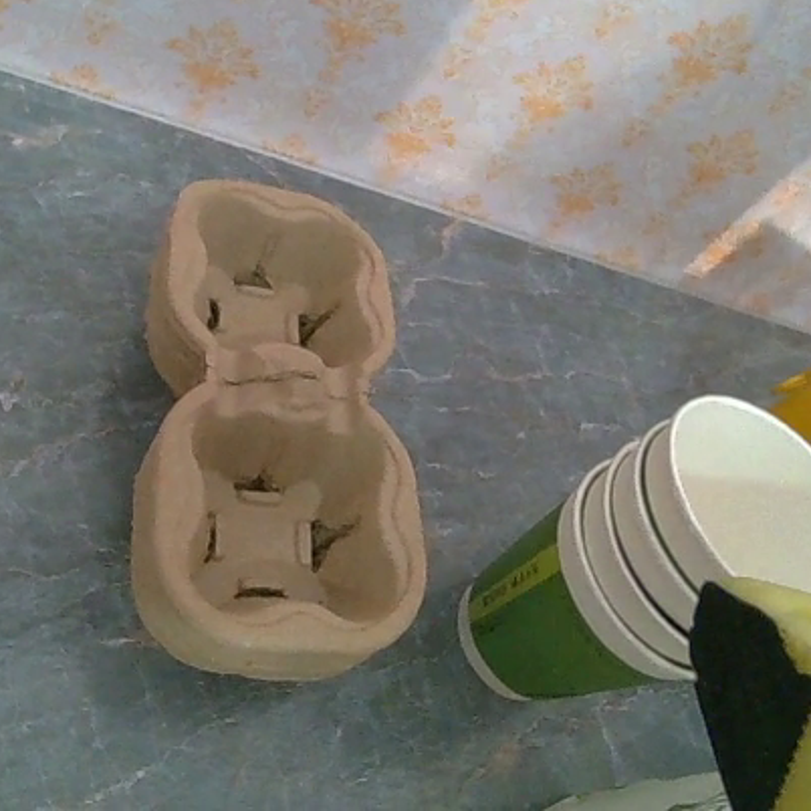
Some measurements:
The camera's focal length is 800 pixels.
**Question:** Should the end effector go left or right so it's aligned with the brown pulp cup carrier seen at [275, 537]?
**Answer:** Left.

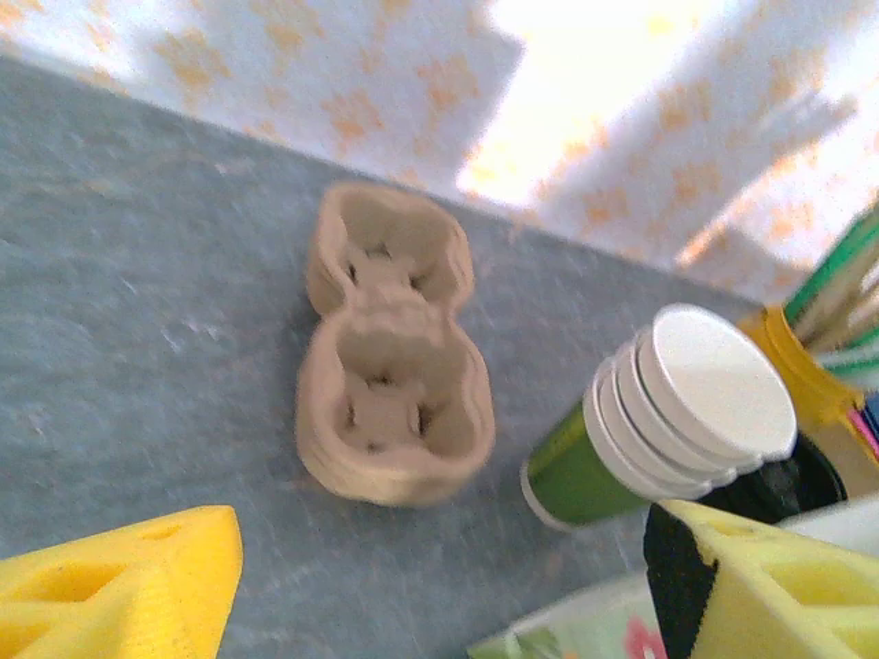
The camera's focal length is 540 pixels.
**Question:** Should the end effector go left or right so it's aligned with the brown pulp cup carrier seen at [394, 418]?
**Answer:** Left.

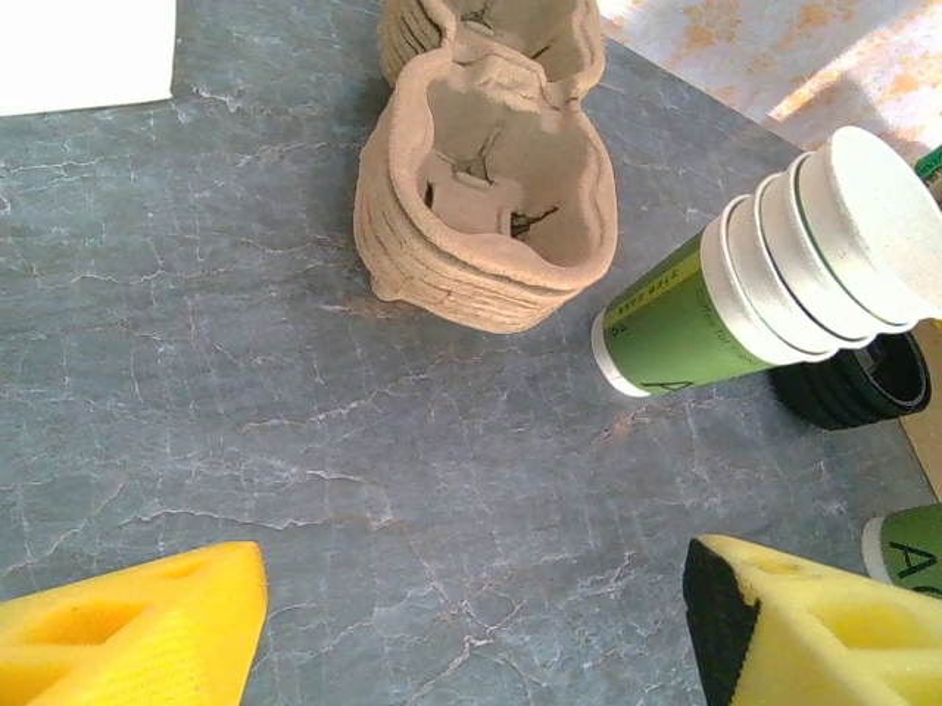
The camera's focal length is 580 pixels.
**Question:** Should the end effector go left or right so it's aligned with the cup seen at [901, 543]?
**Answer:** Right.

